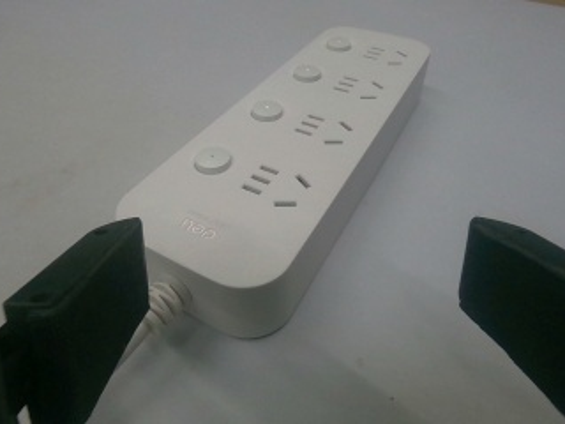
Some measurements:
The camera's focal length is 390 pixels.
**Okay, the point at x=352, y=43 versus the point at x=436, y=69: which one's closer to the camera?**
The point at x=352, y=43

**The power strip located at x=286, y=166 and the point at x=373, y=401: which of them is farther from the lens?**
The power strip located at x=286, y=166

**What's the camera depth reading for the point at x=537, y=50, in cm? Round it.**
Approx. 31 centimeters

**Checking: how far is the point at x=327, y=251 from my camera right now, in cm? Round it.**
Approx. 16 centimeters

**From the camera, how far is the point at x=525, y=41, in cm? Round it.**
Approx. 32 centimeters

